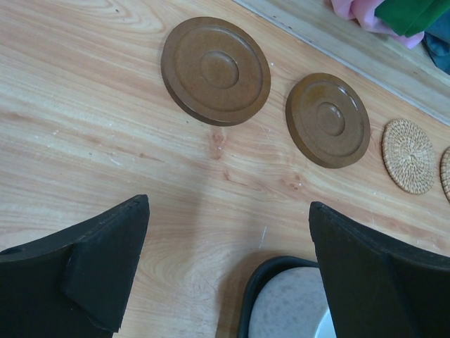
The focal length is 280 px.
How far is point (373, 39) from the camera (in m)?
0.297
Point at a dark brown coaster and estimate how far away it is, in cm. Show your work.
Position in the image: (214, 67)
Endpoints: (173, 29), (255, 112)
Span in pixels = √((255 - 173)² + (112 - 29)²) = 117 px
Real span ≈ 10.8 cm
Distance = focal length × real span / span in pixels = 280 × 10.8 / 117 = 25.8 cm
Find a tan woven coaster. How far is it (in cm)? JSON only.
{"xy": [408, 153], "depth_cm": 34.8}
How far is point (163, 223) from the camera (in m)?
0.223
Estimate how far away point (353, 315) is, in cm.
9.5
